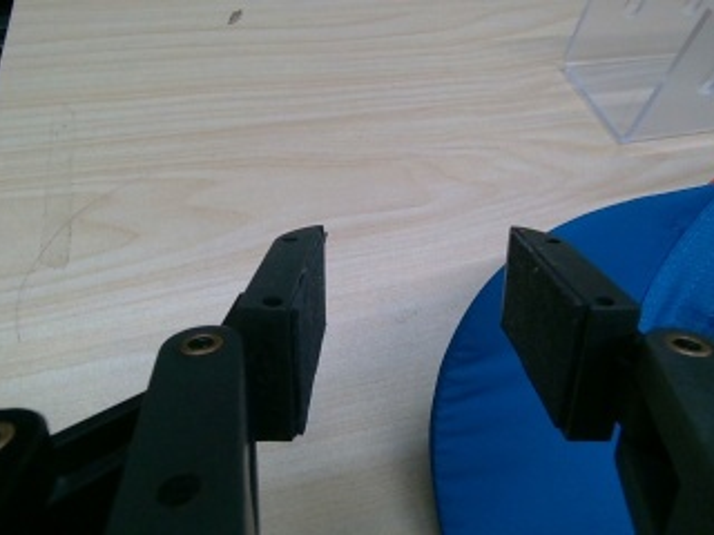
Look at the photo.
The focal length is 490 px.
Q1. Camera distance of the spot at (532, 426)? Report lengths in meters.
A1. I'd estimate 0.140 meters.

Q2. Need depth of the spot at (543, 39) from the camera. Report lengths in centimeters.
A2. Around 27.8 centimeters.

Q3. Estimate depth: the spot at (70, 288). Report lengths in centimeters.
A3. 17.3 centimeters, roughly.

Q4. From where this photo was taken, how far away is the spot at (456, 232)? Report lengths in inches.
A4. Roughly 7.7 inches.

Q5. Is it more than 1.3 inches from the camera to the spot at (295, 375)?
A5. yes

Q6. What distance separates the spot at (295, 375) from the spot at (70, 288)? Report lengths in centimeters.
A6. The distance is about 12.8 centimeters.

